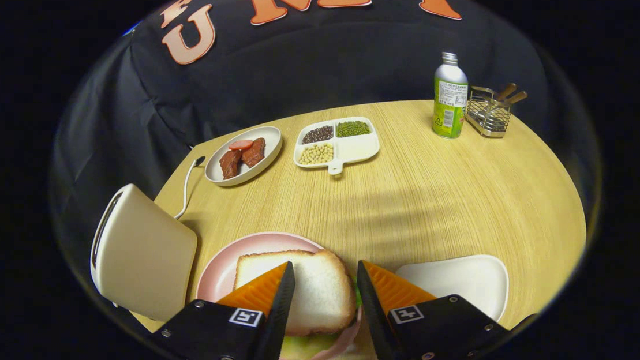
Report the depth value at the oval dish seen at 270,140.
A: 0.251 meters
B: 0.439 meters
B
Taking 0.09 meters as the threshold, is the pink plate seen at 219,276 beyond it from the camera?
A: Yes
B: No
A
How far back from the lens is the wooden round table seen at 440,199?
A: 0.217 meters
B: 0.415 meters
A
